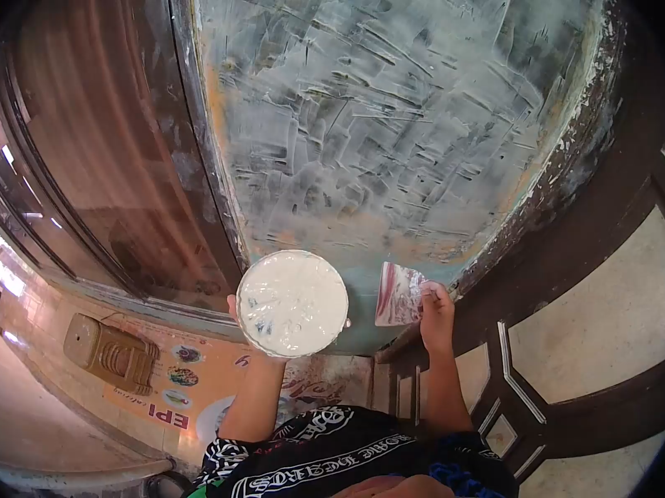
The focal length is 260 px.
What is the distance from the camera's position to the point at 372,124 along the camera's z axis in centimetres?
33.3

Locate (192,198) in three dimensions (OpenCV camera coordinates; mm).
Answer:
(-300, -111, 485)

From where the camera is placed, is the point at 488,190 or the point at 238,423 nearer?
the point at 238,423

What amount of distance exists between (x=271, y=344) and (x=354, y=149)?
0.309 m

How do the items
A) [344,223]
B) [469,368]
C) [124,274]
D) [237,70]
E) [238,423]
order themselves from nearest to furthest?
[237,70]
[238,423]
[344,223]
[469,368]
[124,274]

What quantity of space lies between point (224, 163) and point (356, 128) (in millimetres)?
231

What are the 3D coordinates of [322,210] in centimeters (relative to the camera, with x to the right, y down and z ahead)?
(-1.9, -7.4, 48.8)

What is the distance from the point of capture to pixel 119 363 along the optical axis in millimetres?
908

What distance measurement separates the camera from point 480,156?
351 mm

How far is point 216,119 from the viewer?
33.0 centimetres

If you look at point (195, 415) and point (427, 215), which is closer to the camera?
point (427, 215)

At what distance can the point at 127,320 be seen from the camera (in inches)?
53.45

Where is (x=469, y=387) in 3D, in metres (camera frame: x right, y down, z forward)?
(0.411, 0.403, 0.591)

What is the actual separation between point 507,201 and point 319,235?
40.6 centimetres

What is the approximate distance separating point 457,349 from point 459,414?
41.5 cm

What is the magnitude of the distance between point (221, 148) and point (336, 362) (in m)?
1.414

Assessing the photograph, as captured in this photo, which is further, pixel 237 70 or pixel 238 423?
pixel 238 423

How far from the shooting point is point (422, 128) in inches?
12.97

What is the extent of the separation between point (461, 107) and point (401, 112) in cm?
9.2

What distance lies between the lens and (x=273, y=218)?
20.31 inches

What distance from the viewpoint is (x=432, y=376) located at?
41.3 cm

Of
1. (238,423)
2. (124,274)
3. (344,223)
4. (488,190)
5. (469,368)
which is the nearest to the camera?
(238,423)

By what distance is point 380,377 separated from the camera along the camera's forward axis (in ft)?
4.408
